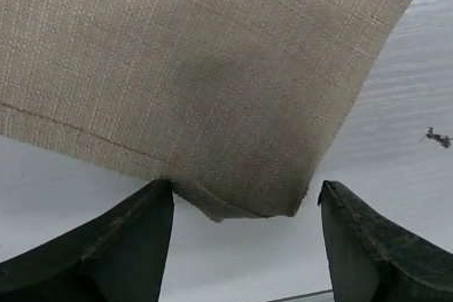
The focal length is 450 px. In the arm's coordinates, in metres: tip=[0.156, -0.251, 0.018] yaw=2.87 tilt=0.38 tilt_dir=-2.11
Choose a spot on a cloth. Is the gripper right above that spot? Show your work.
Cloth: at (180, 20)
Spot straight below the gripper: (244, 175)
Error right in the image ≈ -0.017 m
Error up in the image ≈ 0.056 m
Image right, in the arm's axes = (cos(yaw), sin(yaw)) = (cos(2.87), sin(2.87)) = (-0.963, 0.268)
Image up, in the arm's axes = (-sin(yaw), cos(yaw)) = (-0.268, -0.963)
Move = error right × image right + error up × image up = -0.017 × (-0.963, 0.268) + 0.056 × (-0.268, -0.963) = (0.001, -0.058) m
Goal = tip + move = (0.156, -0.251) + (0.001, -0.058) = (0.157, -0.309) m
Length of the move = √(0.001² + (-0.058)²) = 0.058 m
Lined up (within 0.02 m)? 0.058 ≥ 0.02, so no
